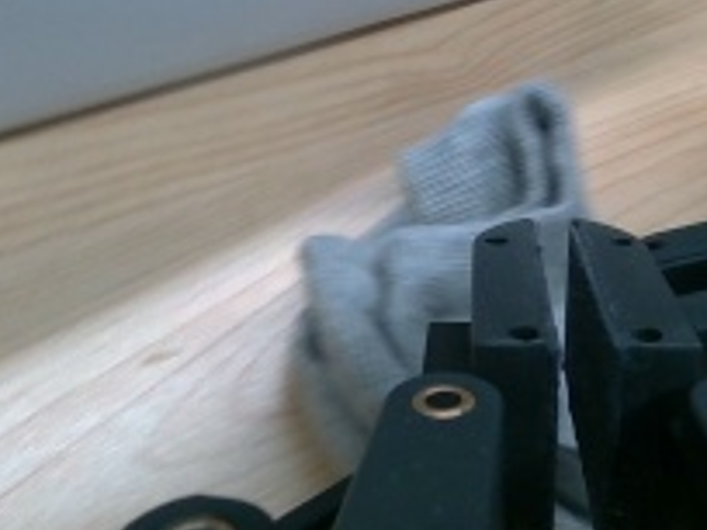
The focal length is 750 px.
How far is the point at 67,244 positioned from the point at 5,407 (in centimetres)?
3.2

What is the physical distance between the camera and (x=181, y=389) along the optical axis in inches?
5.14

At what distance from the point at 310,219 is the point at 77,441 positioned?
0.06 metres

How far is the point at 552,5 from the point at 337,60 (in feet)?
0.26

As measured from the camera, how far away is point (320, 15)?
0.582ft

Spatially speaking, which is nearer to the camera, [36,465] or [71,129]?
[36,465]

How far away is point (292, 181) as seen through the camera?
6.37 inches

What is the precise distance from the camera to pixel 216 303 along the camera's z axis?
0.14 metres

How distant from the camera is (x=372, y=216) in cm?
16.0

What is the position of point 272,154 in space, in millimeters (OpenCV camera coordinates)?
(-17, -24, 165)

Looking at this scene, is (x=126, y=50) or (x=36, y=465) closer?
(x=36, y=465)

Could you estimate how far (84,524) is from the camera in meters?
0.12

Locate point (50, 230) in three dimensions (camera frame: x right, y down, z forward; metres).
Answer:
(-0.053, -0.006, 0.144)

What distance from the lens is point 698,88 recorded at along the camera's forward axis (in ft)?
0.70

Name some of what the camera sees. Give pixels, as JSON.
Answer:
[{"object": "sock", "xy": [438, 219]}]

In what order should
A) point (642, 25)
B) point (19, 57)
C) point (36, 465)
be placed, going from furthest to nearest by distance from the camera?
point (642, 25) > point (19, 57) > point (36, 465)

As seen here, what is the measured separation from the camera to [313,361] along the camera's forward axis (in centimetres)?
13.4

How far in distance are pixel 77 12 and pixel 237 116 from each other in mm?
40
